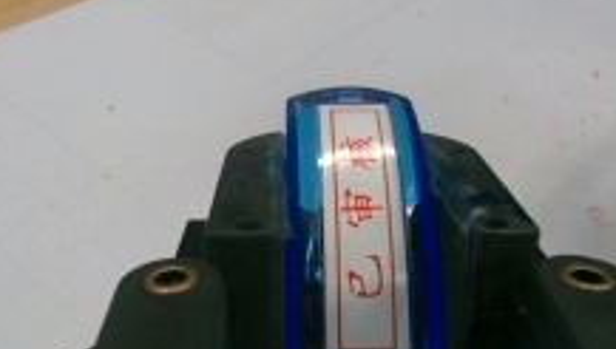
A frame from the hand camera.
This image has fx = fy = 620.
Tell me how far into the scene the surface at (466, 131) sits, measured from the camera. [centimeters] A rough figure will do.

35 centimetres.

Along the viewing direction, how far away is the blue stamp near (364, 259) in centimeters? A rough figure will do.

9 centimetres.

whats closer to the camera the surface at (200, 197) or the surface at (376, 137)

The surface at (376, 137).

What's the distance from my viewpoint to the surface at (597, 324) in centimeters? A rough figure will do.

7 centimetres.

